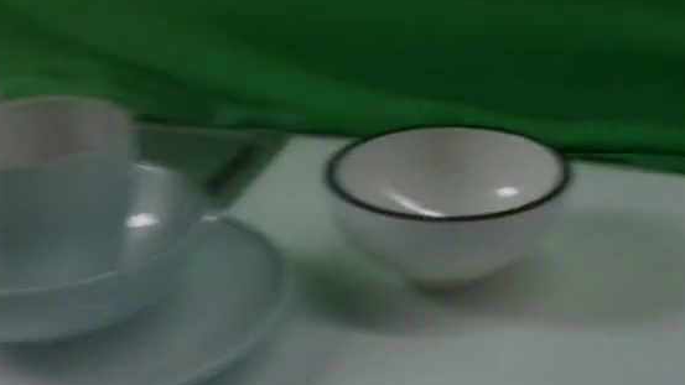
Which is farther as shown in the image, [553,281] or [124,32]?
[124,32]

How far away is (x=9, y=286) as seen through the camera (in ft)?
1.576

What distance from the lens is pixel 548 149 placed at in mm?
548

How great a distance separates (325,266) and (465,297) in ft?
0.249

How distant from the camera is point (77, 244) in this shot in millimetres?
475

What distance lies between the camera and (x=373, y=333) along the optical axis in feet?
1.623

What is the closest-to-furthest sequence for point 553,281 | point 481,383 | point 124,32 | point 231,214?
point 481,383
point 553,281
point 231,214
point 124,32

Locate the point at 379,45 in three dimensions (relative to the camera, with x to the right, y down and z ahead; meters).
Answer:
(0.023, -0.090, 0.703)

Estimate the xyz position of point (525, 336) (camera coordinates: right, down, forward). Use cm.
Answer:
(8.0, 6.3, 48.6)

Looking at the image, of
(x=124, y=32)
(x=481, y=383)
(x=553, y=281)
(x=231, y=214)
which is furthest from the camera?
(x=124, y=32)

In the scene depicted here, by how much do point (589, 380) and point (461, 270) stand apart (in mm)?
78

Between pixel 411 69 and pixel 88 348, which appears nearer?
pixel 88 348

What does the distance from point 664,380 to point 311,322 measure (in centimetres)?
15.9

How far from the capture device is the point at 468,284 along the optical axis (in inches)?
20.95

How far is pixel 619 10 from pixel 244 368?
0.321m

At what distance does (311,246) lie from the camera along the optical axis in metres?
0.579

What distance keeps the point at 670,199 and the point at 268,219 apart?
223 millimetres

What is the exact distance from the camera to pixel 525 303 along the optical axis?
0.513 m

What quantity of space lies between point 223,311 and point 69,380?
0.231 ft

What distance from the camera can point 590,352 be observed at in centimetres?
47.2

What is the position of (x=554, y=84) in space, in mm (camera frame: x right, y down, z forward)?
(128, -66, 676)

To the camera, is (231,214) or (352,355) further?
(231,214)

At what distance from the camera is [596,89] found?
26.34 inches
